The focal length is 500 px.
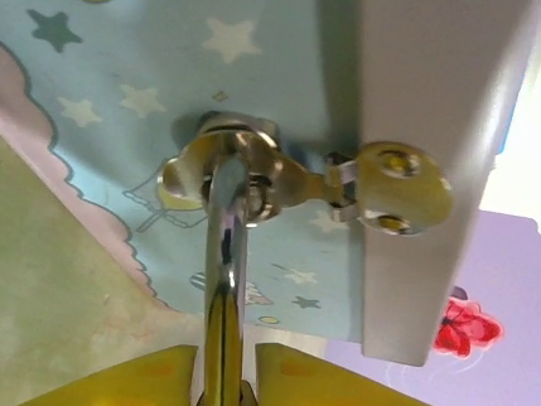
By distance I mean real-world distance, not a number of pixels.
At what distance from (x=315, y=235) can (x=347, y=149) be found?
3.0 centimetres

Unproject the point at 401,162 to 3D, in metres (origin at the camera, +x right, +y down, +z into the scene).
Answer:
(0.017, -0.006, 0.069)

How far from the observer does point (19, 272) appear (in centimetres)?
8.7

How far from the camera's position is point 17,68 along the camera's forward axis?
6.6 centimetres

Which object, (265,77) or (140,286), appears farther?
(140,286)

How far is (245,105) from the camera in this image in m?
0.068

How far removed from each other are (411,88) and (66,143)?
5.6cm

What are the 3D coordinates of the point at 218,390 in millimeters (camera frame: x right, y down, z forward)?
(-8, 27, 73)

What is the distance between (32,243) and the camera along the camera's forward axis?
90mm

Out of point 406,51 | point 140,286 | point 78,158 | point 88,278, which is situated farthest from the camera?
point 140,286

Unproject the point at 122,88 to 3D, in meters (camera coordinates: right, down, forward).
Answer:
(-0.021, -0.016, 0.068)

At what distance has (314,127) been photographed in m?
0.070

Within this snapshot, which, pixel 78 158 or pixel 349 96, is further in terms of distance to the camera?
pixel 78 158

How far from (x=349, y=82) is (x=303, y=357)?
0.048m

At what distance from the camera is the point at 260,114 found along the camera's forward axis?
0.226ft

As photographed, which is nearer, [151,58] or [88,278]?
[151,58]

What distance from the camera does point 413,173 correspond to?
0.070 metres

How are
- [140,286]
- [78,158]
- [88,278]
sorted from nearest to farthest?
[78,158] → [88,278] → [140,286]

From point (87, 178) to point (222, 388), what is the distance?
4.6 centimetres

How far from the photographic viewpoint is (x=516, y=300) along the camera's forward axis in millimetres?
636

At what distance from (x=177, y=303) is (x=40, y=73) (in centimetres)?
9.3

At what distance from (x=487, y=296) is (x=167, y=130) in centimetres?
64.6

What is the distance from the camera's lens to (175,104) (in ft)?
0.228
